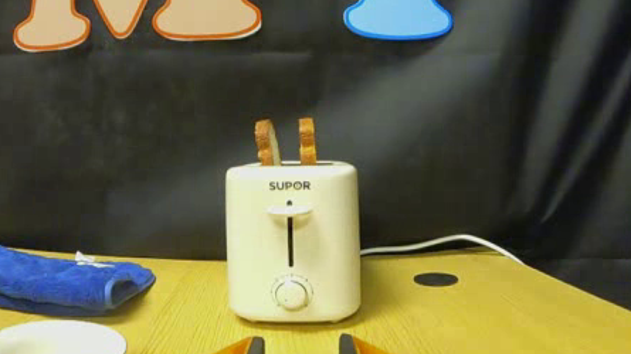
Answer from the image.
Measured across, the white toaster comes to 12.9 cm.
Looking through the camera, the white toaster is about 41.8 cm away.
